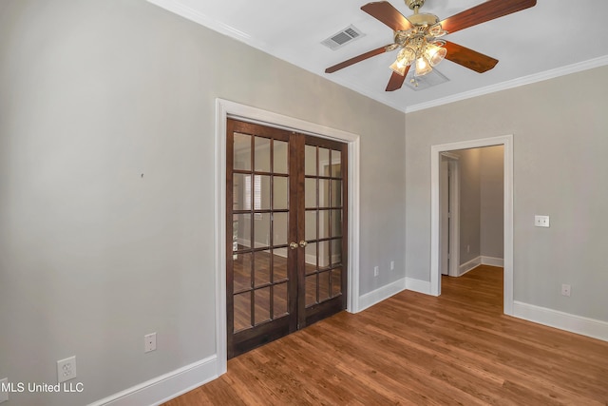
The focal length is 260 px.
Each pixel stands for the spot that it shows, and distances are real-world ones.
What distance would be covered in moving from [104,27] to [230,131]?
97 centimetres

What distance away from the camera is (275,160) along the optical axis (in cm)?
252

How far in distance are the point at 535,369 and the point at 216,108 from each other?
331 centimetres

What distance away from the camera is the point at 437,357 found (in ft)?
7.55

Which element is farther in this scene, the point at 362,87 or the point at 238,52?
the point at 362,87

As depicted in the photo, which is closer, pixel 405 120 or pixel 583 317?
pixel 583 317

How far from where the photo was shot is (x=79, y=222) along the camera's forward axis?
153cm

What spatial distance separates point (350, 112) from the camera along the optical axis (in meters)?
3.18

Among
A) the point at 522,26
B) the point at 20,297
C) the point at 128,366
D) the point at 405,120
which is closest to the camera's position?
the point at 20,297

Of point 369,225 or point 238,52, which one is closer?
point 238,52

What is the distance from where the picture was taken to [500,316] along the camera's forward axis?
3.12 metres

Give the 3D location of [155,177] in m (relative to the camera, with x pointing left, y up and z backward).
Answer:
(1.01, 0.17, -1.80)

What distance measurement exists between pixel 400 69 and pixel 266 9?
3.48ft

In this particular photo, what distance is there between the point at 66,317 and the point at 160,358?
65 centimetres

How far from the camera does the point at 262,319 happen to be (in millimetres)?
2482

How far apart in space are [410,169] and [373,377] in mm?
2916

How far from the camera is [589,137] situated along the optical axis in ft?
8.80

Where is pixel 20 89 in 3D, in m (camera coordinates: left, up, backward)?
(1.47, 0.59, -1.37)

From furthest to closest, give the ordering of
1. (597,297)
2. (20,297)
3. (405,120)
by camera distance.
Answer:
(405,120), (597,297), (20,297)

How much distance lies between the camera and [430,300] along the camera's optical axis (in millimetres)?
3584

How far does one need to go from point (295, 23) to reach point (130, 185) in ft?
5.59

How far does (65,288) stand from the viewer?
1492 millimetres

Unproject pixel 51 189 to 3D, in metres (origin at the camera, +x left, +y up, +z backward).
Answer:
(1.39, 0.07, -1.45)
